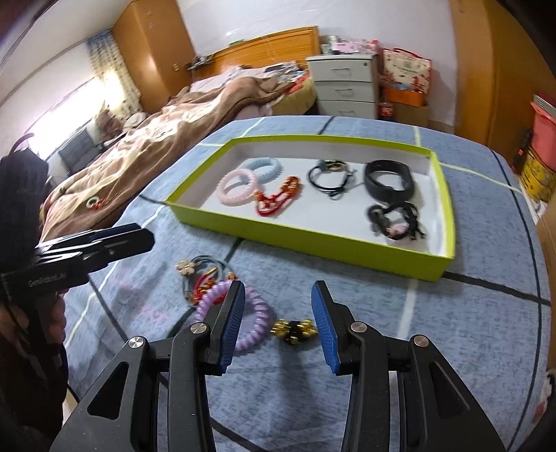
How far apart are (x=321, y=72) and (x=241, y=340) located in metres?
1.380

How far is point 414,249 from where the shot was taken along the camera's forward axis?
14.8 centimetres

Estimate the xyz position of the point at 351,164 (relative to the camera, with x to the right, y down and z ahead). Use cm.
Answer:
(9.1, -8.4, 23.9)

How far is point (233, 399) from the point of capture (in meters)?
0.109

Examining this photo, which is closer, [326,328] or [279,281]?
[326,328]

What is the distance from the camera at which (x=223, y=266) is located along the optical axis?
18.5cm

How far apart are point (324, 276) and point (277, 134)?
0.922 feet

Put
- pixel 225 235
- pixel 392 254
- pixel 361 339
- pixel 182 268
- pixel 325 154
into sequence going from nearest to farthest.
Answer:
pixel 361 339
pixel 392 254
pixel 182 268
pixel 225 235
pixel 325 154

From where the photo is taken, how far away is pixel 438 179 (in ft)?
0.520

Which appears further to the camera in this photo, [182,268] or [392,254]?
[182,268]

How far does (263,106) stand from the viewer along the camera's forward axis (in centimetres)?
87.7

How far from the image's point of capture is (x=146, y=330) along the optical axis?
15.3cm

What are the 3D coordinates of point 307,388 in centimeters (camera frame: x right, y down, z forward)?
(1.9, 9.6, 10.7)

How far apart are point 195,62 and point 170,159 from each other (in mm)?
1981

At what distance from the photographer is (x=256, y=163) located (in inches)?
10.97

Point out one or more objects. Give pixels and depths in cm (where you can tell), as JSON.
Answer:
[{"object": "gold-and-black charm", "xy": [294, 329], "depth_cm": 12.6}, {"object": "flower tie", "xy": [186, 268]}, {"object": "purple coil", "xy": [255, 323], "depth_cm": 14.4}, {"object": "tray", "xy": [348, 243], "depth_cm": 13.7}]

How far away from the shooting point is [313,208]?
20.4cm

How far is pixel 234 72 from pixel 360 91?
1.135 meters
